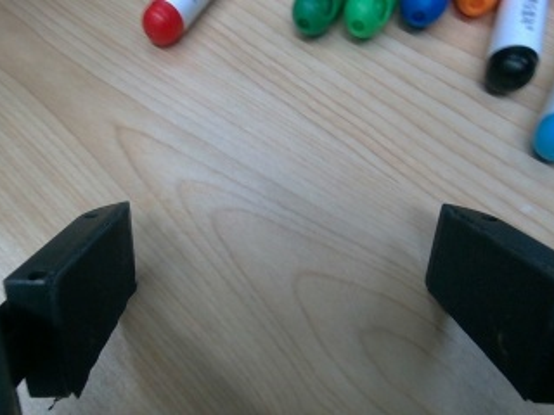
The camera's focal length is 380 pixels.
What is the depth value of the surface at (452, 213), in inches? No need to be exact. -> about 3 in
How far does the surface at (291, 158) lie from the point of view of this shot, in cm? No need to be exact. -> about 12 cm
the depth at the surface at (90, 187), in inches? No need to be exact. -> about 4 in
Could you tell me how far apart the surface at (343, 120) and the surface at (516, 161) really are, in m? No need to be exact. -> about 0.06 m
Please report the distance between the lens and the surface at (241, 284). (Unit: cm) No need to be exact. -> about 10 cm
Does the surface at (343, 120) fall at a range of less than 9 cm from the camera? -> no
